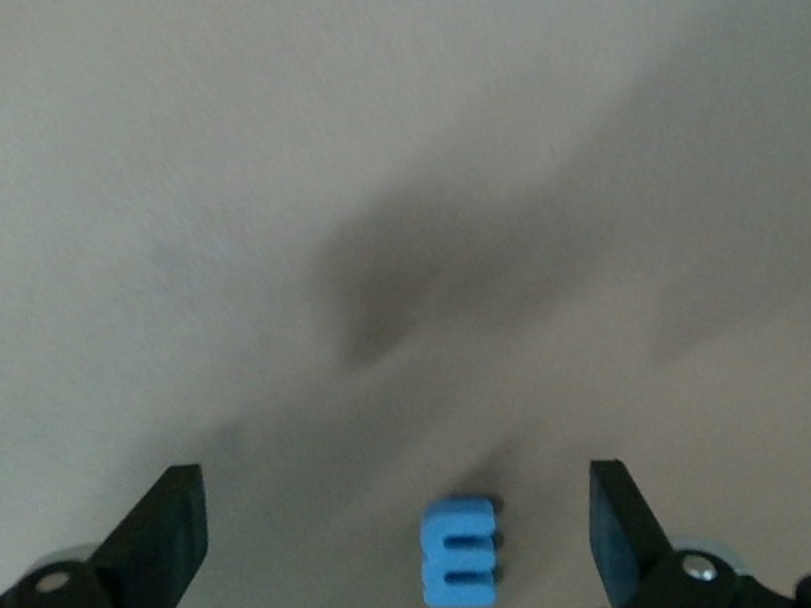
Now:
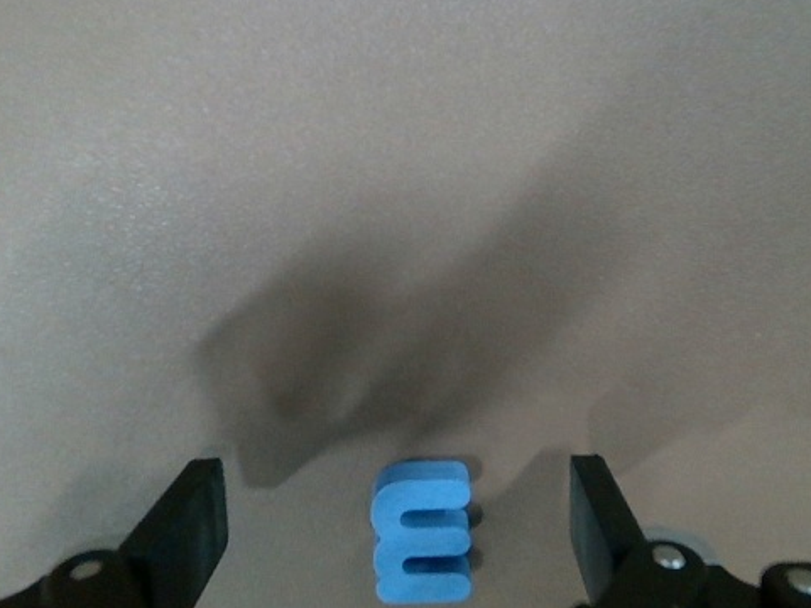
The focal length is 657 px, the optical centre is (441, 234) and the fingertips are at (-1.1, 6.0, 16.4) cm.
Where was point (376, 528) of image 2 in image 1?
[424, 549]
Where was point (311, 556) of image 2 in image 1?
[373, 570]
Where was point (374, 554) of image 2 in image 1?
[422, 569]
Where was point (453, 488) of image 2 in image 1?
[482, 519]
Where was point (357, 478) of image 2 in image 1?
[409, 509]
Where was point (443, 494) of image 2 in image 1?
[475, 523]
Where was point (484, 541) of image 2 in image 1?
[507, 557]
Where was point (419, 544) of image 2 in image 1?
[457, 562]
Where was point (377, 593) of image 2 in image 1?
[424, 600]
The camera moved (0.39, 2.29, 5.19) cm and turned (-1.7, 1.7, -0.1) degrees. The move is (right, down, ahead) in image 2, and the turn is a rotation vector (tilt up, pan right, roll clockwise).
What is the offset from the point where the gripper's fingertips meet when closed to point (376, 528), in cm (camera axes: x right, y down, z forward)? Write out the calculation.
In image 1: (424, 549)
Lens distortion: small
Corrected for the turn = (424, 549) rotated by (1.7, -1.7, 0.1) degrees = (404, 526)
Parallax in x = 404 - 376 = 28 px
Pixels from centre = 404 - 441 = -37 px
Depth = (focal length * move right - pixels from centre * move ahead) / parallax = (657 * 0.39 - (-37) * 5.19) / 28 = (256.23 - (-192.03)) / 28 = 448.26 / 28 = 16.0 cm
Right of the camera = (x - centre x) * depth / focal length = (376 - 441) * 16.0 / 657 = -1.6 cm
Down from the camera = (y - centre y) * depth / focal length = (528 - 234) * 16.0 / 657 = 7.2 cm
Offset = (right, down, depth) - fingertips = (-1.6, 7.2, 16.0) - (-1.1, 6.0, 16.4) = (-0.5, 1.2, -0.4) cm
Between the fingers? maybe
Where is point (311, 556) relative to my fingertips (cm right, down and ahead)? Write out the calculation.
In image 1: (373, 570)
Lens distortion: small
Corrected for the turn = (373, 570) rotated by (1.7, -1.7, 0.1) degrees = (354, 547)
Parallax in x = 354 - 311 = 43 px
Pixels from centre = 354 - 441 = -87 px
Depth = (focal length * move right - pixels from centre * move ahead) / parallax = (657 * 0.39 - (-87) * 5.19) / 43 = (256.23 - (-451.53)) / 43 = 707.76 / 43 = 16.5 cm
Right of the camera = (x - centre x) * depth / focal length = (311 - 441) * 16.5 / 657 = -3.3 cm
Down from the camera = (y - centre y) * depth / focal length = (556 - 234) * 16.5 / 657 = 8.1 cm
Offset = (right, down, depth) - fingertips = (-3.3, 8.1, 16.5) - (-1.1, 6.0, 16.4) = (-2.2, 2.1, 0.1) cm
Between the fingers? no
